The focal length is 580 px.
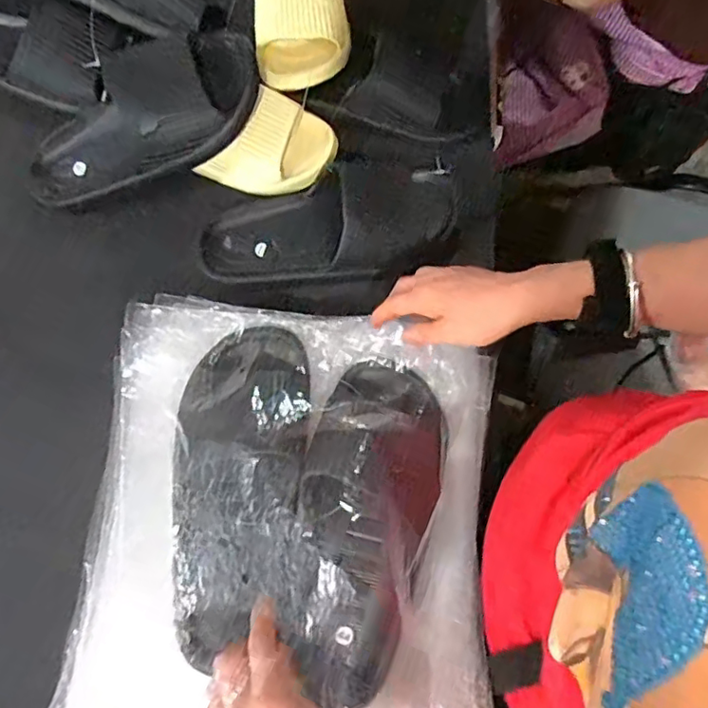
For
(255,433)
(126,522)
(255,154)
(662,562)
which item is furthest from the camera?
(255,154)

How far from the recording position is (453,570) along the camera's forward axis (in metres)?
0.469

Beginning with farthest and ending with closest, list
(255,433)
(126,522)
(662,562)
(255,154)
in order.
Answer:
(255,154), (126,522), (255,433), (662,562)

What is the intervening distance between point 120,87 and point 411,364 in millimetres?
375

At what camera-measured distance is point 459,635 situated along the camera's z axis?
44.0cm

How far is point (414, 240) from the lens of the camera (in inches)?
23.27

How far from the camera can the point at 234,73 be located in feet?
1.893

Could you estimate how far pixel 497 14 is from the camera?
0.860 m

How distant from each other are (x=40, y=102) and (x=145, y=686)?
0.601m

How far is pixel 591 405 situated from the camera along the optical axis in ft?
1.428

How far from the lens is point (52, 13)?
0.645 meters

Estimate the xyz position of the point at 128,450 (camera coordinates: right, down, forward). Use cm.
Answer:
(-19.4, 8.3, 50.5)

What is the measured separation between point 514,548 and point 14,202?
60.1 cm

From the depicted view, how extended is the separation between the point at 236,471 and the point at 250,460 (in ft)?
0.044

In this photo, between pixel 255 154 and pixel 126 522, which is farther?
pixel 255 154

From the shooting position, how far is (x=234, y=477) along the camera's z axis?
1.373 ft

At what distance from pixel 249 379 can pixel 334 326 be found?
4.09 inches

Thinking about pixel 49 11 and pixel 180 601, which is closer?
pixel 180 601

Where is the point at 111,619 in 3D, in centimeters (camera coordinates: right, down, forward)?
(-19.2, 21.1, 46.9)

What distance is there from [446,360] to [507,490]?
126 mm

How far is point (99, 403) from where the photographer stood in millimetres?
625

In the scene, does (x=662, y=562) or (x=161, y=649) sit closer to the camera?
(x=662, y=562)

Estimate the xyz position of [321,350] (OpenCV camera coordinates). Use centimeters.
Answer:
(-3.0, -0.3, 53.3)
